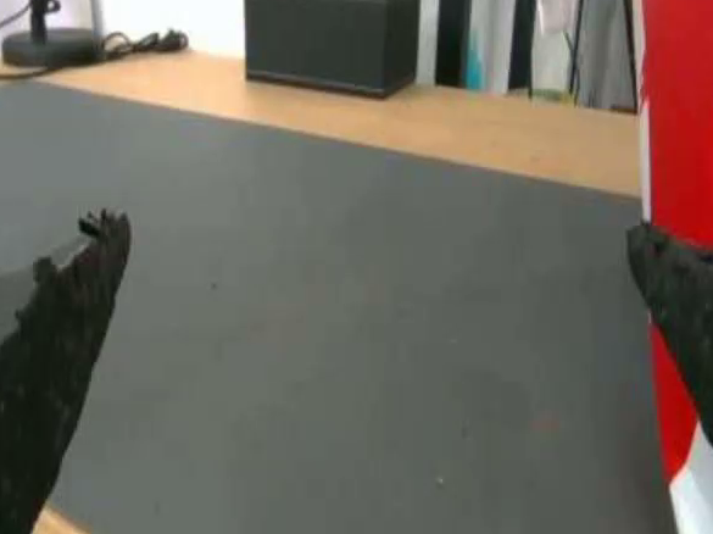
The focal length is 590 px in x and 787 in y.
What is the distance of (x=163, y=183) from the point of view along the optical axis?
48.6 centimetres

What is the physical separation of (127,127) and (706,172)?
0.559 m

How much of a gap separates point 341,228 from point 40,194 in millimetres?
246

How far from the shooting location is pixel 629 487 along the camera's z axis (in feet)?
0.801

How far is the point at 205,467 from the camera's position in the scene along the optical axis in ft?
0.805

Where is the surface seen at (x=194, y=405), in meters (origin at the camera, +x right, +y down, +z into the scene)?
(-0.076, 0.048, 0.275)

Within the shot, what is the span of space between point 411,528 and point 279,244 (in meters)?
0.212

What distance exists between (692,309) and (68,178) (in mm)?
492

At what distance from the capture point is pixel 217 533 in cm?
22.1

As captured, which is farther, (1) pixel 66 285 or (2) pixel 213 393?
(2) pixel 213 393

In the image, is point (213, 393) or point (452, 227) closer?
point (213, 393)

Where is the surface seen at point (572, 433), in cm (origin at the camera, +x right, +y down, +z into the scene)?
(9.4, 5.4, 26.7)

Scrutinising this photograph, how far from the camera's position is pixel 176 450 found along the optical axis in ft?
0.828

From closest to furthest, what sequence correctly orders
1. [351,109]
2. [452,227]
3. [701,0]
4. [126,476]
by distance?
[701,0] < [126,476] < [452,227] < [351,109]

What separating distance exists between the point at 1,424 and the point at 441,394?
0.743 ft

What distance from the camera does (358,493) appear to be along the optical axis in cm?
23.7

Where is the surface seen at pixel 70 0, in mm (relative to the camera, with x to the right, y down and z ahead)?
(-522, -364, 1043)

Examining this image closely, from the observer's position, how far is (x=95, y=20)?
1.076 m

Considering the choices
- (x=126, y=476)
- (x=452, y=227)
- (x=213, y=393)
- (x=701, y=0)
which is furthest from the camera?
(x=452, y=227)

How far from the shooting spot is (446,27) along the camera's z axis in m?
0.917

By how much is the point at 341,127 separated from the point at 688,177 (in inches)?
18.51

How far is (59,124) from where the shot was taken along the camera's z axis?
61.0 centimetres

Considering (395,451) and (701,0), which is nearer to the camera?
(701,0)
